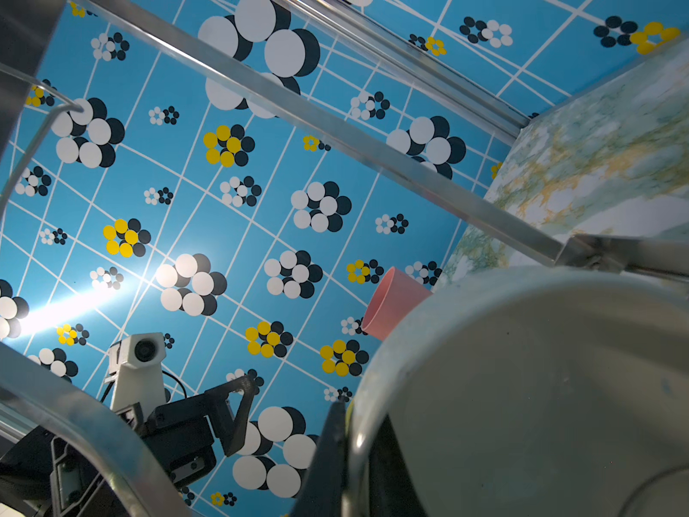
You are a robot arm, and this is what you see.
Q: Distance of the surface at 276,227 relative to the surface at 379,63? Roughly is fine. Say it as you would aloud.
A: fourteen inches
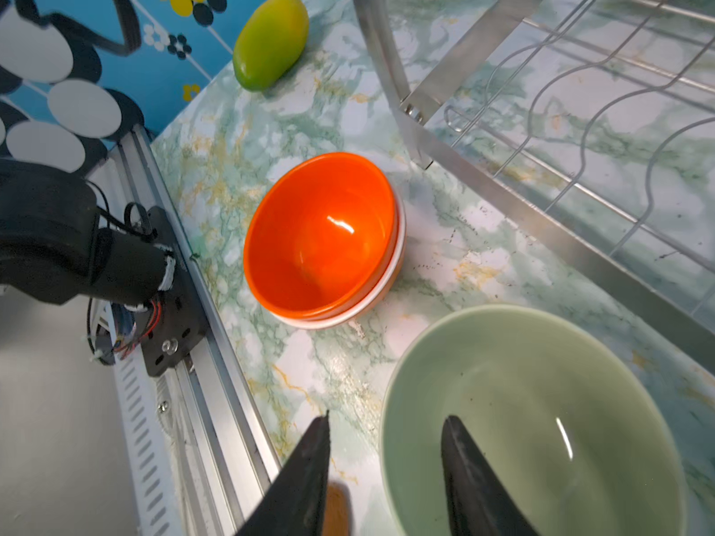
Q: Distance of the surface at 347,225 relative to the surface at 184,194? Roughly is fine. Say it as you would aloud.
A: eleven inches
